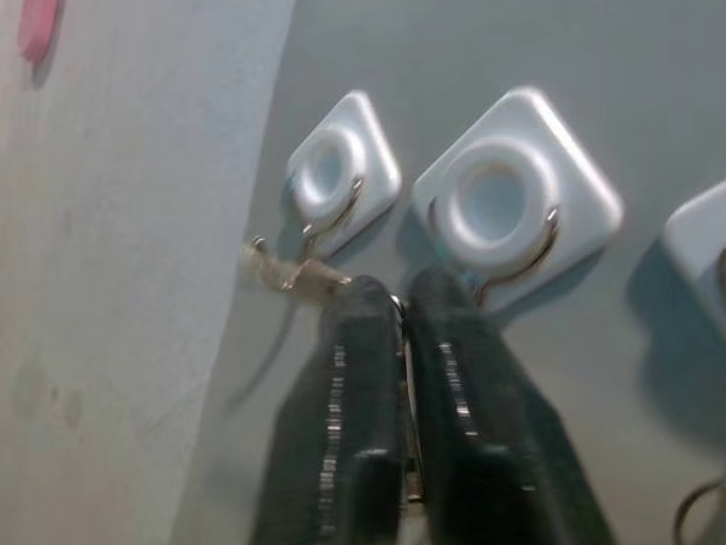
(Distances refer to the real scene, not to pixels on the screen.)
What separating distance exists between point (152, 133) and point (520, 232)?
0.721ft

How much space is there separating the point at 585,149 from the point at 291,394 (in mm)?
81

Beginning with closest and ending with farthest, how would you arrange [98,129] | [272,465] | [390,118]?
1. [272,465]
2. [390,118]
3. [98,129]

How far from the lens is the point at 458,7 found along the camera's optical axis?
133mm

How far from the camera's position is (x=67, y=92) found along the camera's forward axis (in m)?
0.364

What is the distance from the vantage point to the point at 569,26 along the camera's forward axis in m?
0.112

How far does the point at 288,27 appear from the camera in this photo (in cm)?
18.7

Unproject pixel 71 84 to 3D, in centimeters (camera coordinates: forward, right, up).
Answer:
(36.0, -21.4, 13.8)

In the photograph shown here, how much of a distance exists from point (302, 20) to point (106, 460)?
234mm

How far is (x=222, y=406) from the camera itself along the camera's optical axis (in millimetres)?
191

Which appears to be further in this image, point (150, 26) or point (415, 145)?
point (150, 26)

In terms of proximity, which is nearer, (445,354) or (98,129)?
(445,354)

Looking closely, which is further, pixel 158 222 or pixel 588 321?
pixel 158 222

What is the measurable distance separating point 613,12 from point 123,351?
253mm

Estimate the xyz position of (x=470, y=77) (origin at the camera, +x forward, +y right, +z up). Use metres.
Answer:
(0.128, 0.028, 0.051)

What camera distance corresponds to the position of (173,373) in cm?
22.0

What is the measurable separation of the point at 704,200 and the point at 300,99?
5.17 inches

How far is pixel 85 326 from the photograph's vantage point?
0.969 ft

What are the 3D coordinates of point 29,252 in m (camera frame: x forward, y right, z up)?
(0.386, -0.262, 0.015)

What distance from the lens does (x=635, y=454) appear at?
9.2cm

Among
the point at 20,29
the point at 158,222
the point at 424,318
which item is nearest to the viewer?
the point at 424,318

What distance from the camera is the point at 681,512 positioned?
86mm

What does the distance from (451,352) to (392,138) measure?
91mm
